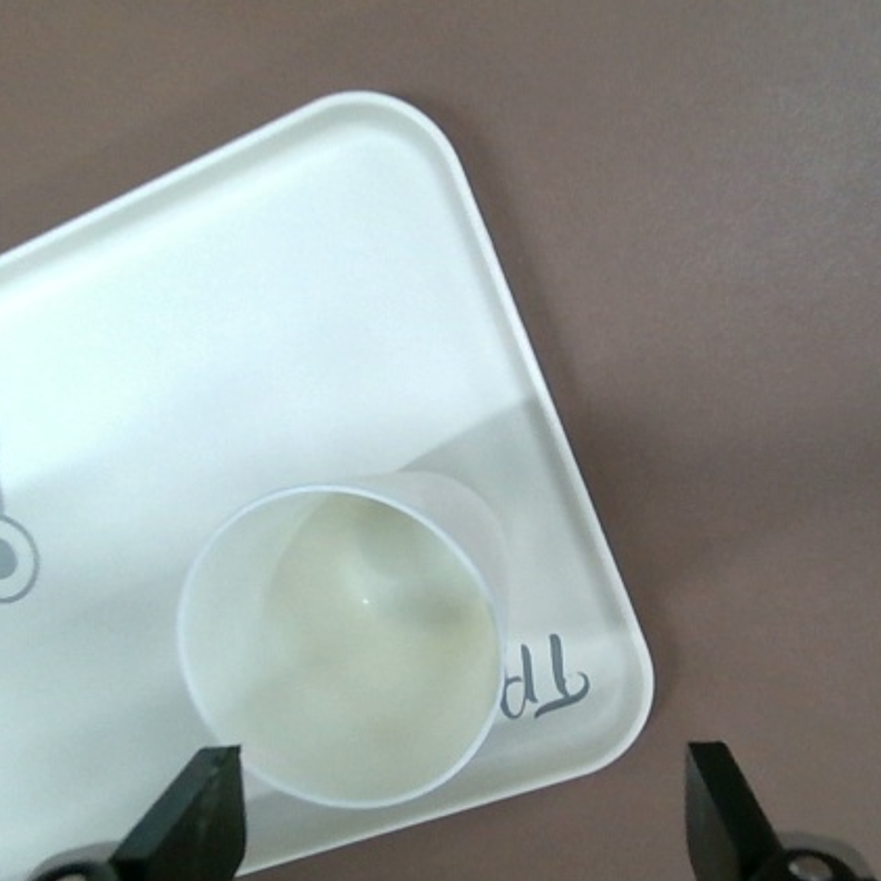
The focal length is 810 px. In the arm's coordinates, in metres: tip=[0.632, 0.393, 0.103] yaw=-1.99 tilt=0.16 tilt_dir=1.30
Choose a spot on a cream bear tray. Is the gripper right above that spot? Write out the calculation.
Cream bear tray: at (287, 312)
Spot straight below the gripper: (493, 694)
Error right in the picture ~ -0.078 m
Error up in the picture ~ 0.096 m
Picture right, in the arm's axes = (cos(yaw), sin(yaw)) = (cos(-1.99), sin(-1.99)) = (-0.407, -0.913)
Picture up, in the arm's axes = (-sin(yaw), cos(yaw)) = (0.913, -0.407)
Move = error right * picture right + error up * picture up = -0.078 * (-0.407, -0.913) + 0.096 * (0.913, -0.407) = (0.119, 0.032) m
Goal = tip + move = (0.632, 0.393) + (0.119, 0.032) = (0.751, 0.425) m
Distance to move = sqrt(0.119**2 + 0.032**2) = 0.123 m
Lined up (within 0.02 m)? 0.123 >= 0.02, so no
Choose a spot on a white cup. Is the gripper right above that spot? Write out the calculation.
White cup: at (342, 601)
Spot straight below the gripper: (493, 694)
Error right in the picture ~ -0.064 m
Error up in the picture ~ 0.000 m
Picture right, in the arm's axes = (cos(yaw), sin(yaw)) = (cos(-1.99), sin(-1.99)) = (-0.407, -0.913)
Picture up, in the arm's axes = (-sin(yaw), cos(yaw)) = (0.913, -0.407)
Move = error right * picture right + error up * picture up = -0.064 * (-0.407, -0.913) + 0.000 * (0.913, -0.407) = (0.026, 0.058) m
Goal = tip + move = (0.632, 0.393) + (0.026, 0.058) = (0.658, 0.451) m
Distance to move = sqrt(0.026**2 + 0.058**2) = 0.064 m
Lined up (within 0.02 m)? 0.064 >= 0.02, so no
